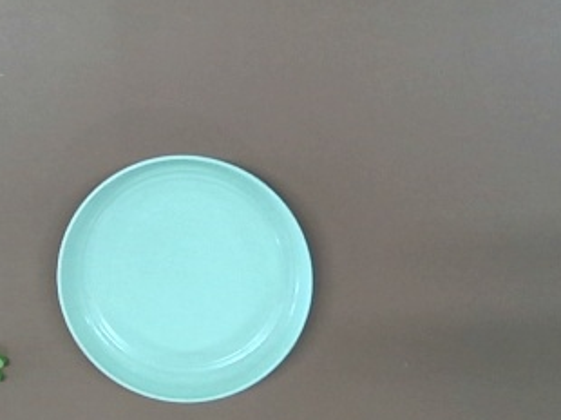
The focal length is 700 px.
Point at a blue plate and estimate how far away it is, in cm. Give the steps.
Location: (185, 259)
Edge pixels: (58, 278), (312, 278)
Span in the image = 312 − 58 = 254 px
True span ≈ 19.8 cm
Distance = focal length × true span / span in the image = 700 × 19.8 / 254 = 54.6 cm
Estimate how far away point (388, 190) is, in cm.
54.8
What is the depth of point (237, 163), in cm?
55.1
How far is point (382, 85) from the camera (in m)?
0.534
